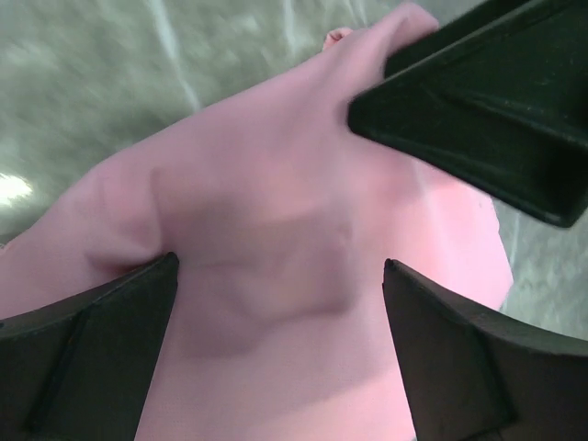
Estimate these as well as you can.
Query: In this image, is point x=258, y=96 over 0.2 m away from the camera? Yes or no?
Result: No.
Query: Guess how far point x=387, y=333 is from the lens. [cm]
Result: About 19.2 cm from the camera.
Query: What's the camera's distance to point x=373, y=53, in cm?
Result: Roughly 16.7 cm.
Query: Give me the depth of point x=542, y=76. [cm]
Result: The camera is 10.1 cm from point x=542, y=76.
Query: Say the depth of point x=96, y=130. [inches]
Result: It's roughly 5.4 in from the lens.
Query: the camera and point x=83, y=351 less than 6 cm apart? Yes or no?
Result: No.
